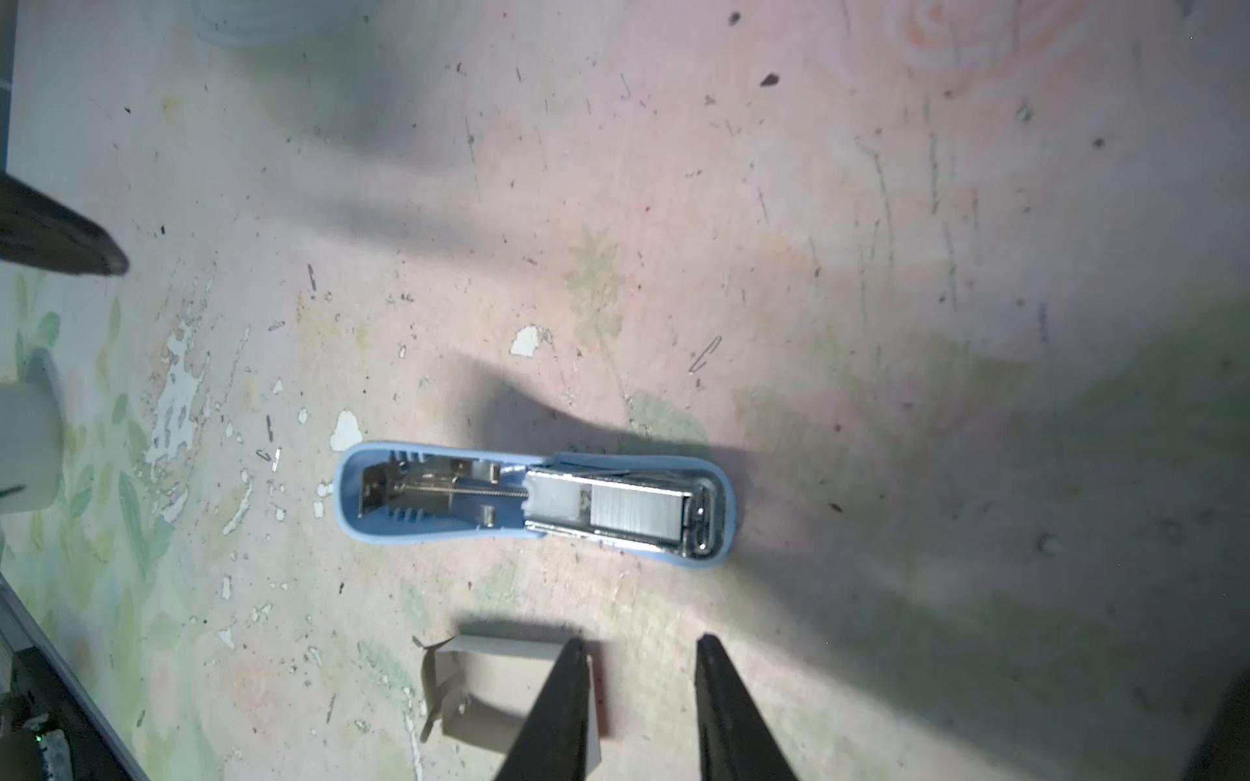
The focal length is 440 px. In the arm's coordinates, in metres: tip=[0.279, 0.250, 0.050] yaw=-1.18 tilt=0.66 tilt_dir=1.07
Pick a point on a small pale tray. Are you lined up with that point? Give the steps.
Small pale tray: at (500, 697)
Going straight down, the gripper lands at: (687, 598)
Error right in the picture ≈ -0.070 m
Error up in the picture ≈ -0.044 m
Picture right, in the arm's axes = (cos(yaw), sin(yaw)) = (cos(-1.18), sin(-1.18)) = (0.381, -0.925)
Picture up, in the arm's axes = (-sin(yaw), cos(yaw)) = (0.925, 0.381)
Move = error right · picture right + error up · picture up = -0.070 · (0.381, -0.925) + (-0.044) · (0.925, 0.381) = (-0.067, 0.048) m
Target = tip + move = (0.279, 0.250) + (-0.067, 0.048) = (0.212, 0.298) m
Length of the move = √((-0.067)² + 0.048²) = 0.082 m
Lined up (within 0.02 m)? 0.082 ≥ 0.02, so no
